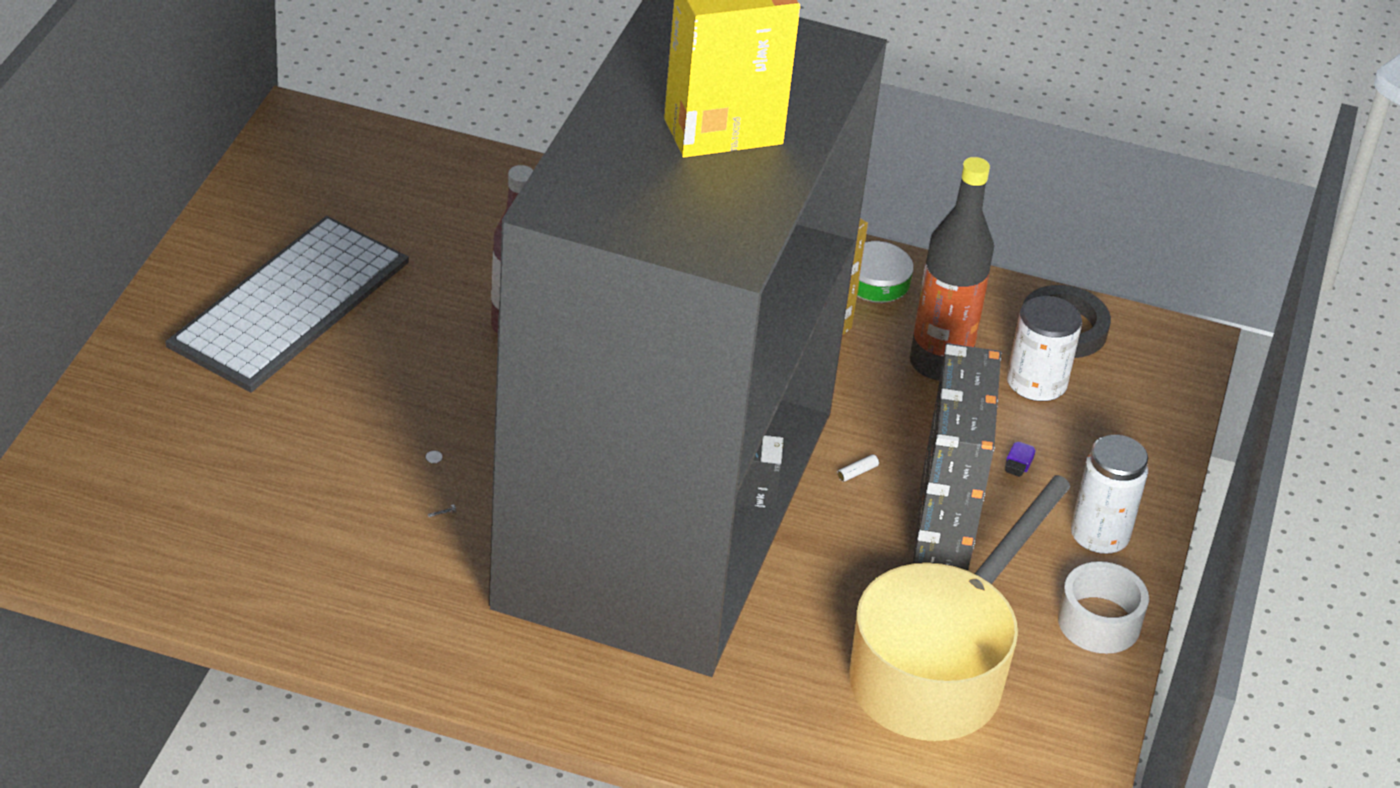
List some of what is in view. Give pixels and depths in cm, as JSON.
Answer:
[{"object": "plug", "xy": [1019, 459], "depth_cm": 315.7}, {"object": "bottle", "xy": [954, 275], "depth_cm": 315.8}]

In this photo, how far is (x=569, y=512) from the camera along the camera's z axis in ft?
9.186

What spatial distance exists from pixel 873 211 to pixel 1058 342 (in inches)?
49.68

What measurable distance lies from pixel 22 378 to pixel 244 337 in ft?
0.909

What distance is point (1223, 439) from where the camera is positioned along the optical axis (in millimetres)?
4436

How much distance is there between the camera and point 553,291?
2.608 m

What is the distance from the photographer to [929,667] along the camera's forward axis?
2.922 metres

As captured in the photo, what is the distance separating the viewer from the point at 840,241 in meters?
3.014

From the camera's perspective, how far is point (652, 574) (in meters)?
2.819

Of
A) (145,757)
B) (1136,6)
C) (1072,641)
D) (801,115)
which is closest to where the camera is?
(801,115)

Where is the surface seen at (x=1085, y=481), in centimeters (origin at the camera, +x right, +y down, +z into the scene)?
(43.2, 9.8, 302.8)

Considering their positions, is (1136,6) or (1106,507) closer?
(1106,507)

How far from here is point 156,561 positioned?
9.690 ft

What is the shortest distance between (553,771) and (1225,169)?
5.244 feet

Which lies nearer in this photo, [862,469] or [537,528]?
[537,528]

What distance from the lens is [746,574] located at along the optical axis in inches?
117.92

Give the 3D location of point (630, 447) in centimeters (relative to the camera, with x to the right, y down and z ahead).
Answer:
(-7.0, 5.4, 271.0)

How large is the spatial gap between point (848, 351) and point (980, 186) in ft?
1.002
